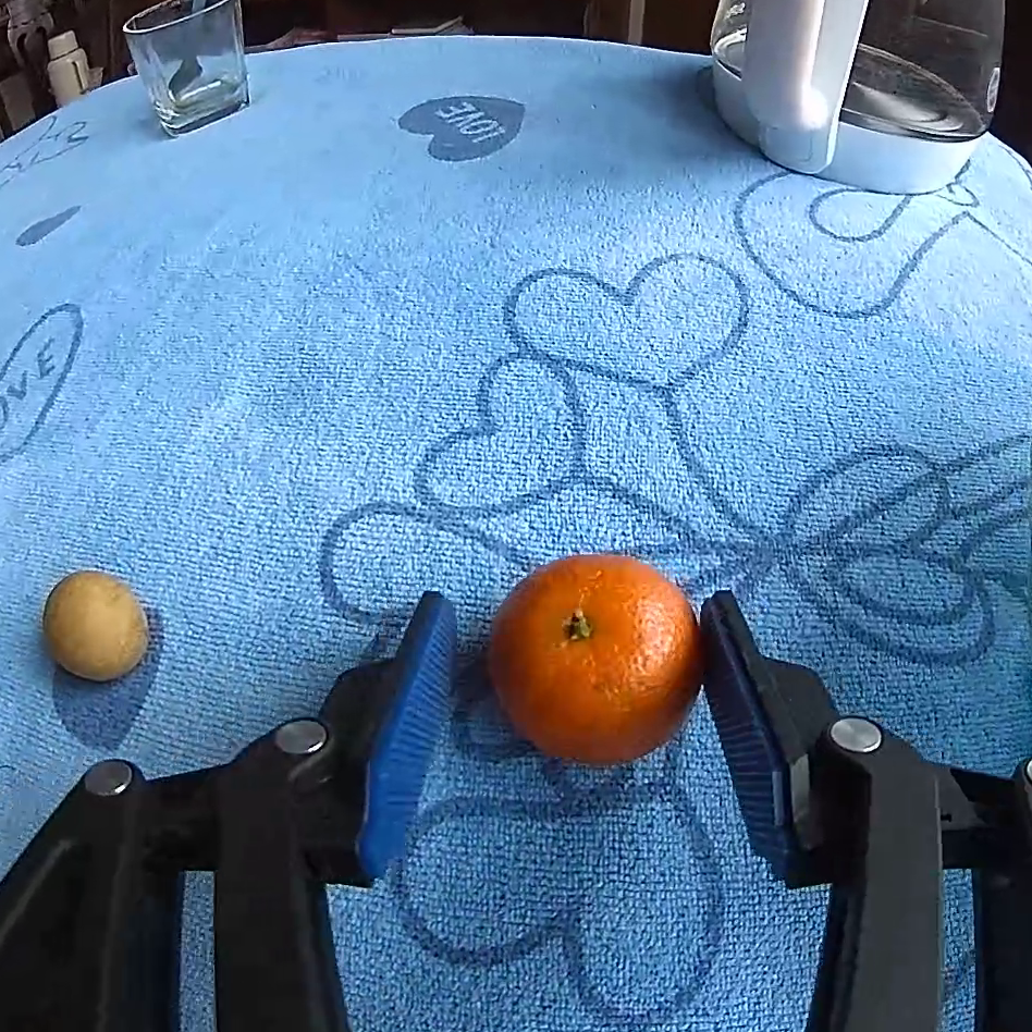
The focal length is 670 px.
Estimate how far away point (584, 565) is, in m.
0.118
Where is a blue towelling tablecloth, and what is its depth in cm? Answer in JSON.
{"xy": [360, 272], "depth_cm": 21.1}
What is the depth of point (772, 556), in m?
0.148
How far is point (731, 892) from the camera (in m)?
0.101
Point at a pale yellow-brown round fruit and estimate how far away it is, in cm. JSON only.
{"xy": [93, 625], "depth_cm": 11.0}
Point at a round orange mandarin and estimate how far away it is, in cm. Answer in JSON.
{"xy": [592, 656], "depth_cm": 10.4}
